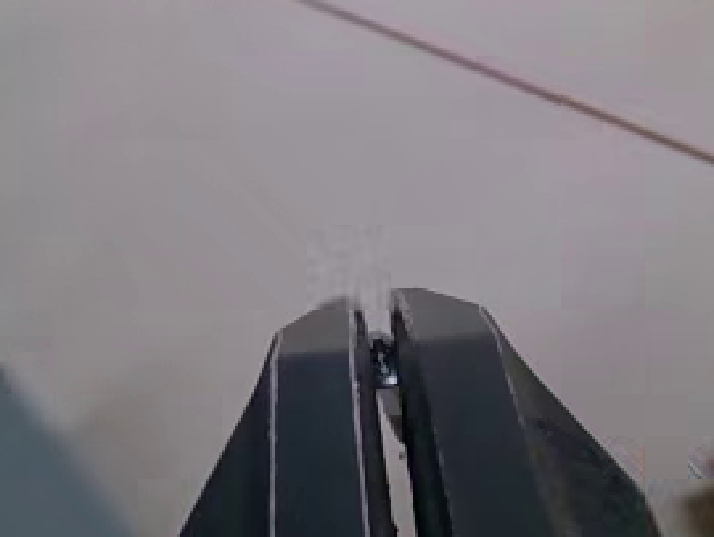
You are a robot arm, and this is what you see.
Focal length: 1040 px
From the camera, how far is the point at (628, 488), in inches?
2.9
Range to the point at (413, 334), in inches?
3.4
How far does the point at (450, 517) lie from the point of view of this shot, in inches?
2.7
Is the point at (276, 511) out past 4 in from the camera?
nope
Depth check: which is nearer the camera, the point at (532, 445) or the point at (538, 88)?
point at (532, 445)
depth from camera for the point at (516, 466)
Give it in inches.
2.8
Estimate the true distance between the point at (276, 511) and the point at (516, 466). Give it in inches.
0.6
